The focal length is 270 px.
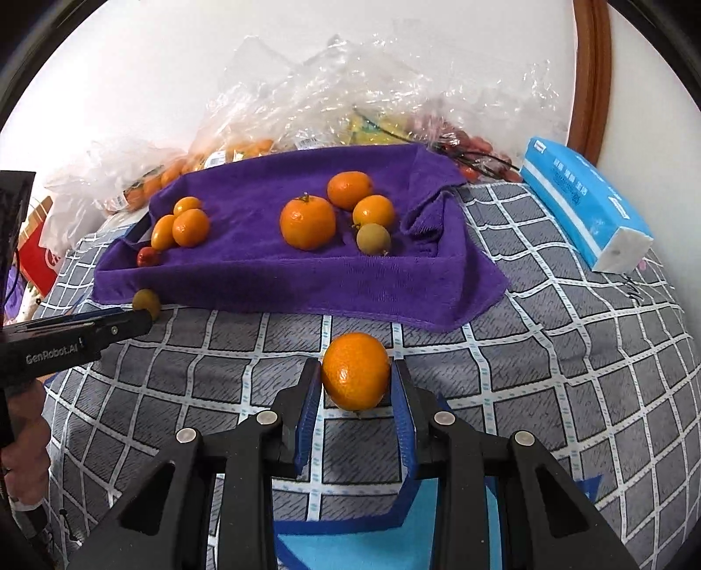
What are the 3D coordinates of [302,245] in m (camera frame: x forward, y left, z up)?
(0.195, 0.039, 0.039)

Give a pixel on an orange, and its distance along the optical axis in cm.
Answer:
[355,370], 10.6 cm

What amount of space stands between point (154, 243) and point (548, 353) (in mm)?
340

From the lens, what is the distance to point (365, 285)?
0.151m

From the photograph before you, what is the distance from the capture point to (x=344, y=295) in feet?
0.513

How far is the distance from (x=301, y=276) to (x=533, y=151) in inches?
10.89

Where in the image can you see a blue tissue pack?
(582,201)

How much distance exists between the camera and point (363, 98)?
0.927 feet

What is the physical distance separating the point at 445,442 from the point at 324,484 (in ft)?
0.223

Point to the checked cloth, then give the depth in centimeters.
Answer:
[547, 350], 12.2 centimeters

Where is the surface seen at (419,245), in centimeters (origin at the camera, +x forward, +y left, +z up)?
(18.7, -4.6, 3.8)

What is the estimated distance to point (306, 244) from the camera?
19.5cm

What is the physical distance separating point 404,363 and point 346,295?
0.195 ft

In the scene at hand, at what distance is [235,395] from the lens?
13.5cm

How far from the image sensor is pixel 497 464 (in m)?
0.061

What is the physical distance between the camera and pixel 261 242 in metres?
0.219

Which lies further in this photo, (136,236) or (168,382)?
(136,236)

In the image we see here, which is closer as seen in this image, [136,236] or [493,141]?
[136,236]

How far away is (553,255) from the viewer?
173 millimetres

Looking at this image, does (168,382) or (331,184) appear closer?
(168,382)
